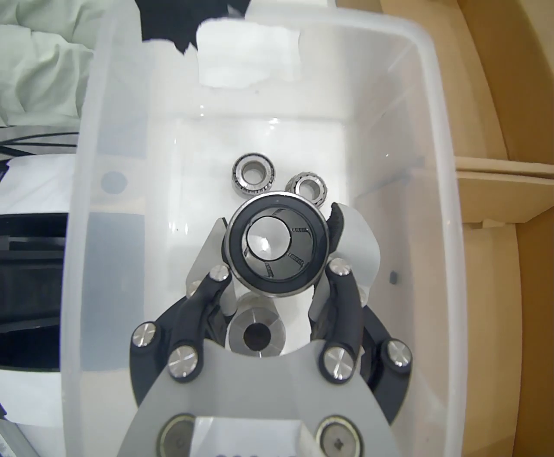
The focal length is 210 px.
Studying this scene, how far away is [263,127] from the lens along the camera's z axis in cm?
20.6

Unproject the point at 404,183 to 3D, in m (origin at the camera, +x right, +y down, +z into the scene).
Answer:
(0.092, -0.024, 0.135)

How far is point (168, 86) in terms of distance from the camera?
0.547 feet

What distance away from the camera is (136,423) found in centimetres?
4.7

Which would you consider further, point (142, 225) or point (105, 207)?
point (142, 225)

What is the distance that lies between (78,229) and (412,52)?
0.213 meters

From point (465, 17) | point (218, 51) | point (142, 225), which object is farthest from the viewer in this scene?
point (465, 17)

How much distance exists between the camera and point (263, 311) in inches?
5.43

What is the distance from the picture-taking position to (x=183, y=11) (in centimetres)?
11.2

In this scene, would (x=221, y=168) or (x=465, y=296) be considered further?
(x=221, y=168)

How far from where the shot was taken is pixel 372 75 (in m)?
0.152

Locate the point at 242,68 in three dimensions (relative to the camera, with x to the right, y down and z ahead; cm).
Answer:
(-1.9, -11.2, 15.1)

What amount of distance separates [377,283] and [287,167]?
12.9 centimetres

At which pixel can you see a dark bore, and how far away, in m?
(257, 333), 0.136 m

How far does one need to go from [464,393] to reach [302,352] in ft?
0.368

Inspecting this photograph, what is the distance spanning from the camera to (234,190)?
19.6cm

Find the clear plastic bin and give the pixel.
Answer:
[433,130]

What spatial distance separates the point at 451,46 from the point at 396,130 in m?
0.237

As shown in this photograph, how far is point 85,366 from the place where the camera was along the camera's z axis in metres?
0.090

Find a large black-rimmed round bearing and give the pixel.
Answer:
(277, 246)
